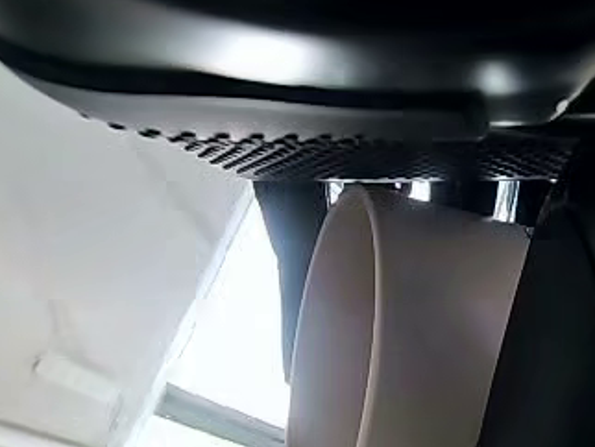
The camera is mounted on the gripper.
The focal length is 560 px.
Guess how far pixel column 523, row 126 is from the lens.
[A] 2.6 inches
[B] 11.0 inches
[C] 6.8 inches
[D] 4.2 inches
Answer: [A] 2.6 inches
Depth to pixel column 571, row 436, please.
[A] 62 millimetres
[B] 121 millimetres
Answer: [A] 62 millimetres
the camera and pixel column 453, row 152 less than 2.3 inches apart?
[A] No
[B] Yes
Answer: [A] No
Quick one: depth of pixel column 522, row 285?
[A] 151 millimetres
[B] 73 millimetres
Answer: [B] 73 millimetres
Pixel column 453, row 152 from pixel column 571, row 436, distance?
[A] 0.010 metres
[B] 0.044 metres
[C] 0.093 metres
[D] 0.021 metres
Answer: [B] 0.044 metres
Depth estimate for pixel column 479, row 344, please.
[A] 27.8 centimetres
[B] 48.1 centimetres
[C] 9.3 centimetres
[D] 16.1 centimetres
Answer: [C] 9.3 centimetres
